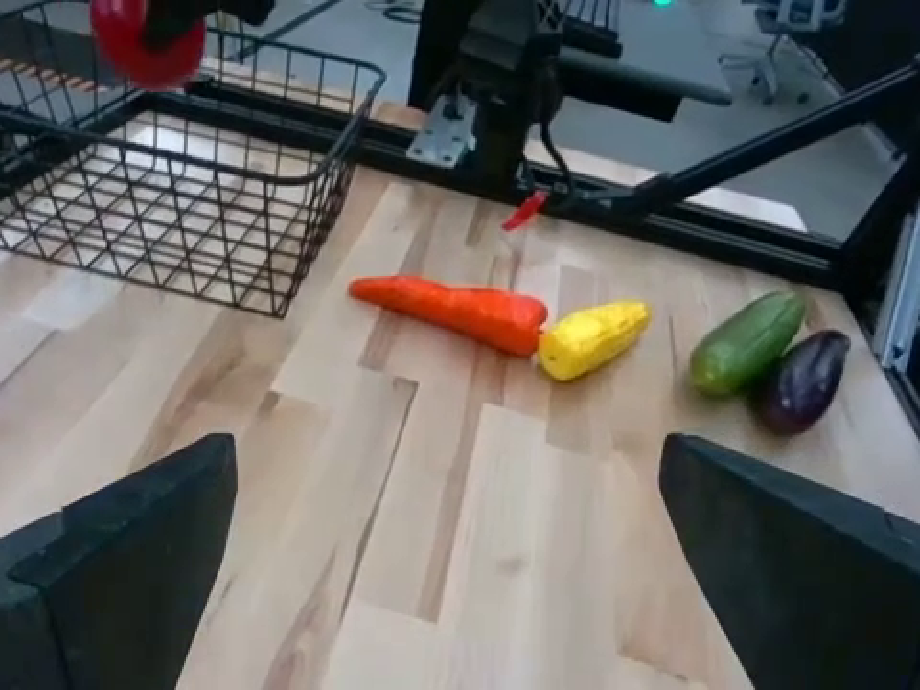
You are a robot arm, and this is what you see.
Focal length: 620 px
**With zero at the image's left edge, would a horizontal ruler reading at the yellow corn cob exceed one at the purple eggplant?**
No.

**Which side of the orange carrot, left or right as the camera sees it, would you poke so that it slides closer to the green cucumber?**
Left.

**In a mirror-image copy of this photo, is the orange carrot to the left or right of the green cucumber?**
Right.

**Switching this landscape shot to portrait by rotating it 90 degrees to the right, is the purple eggplant above or below the yellow corn cob?**
Below.

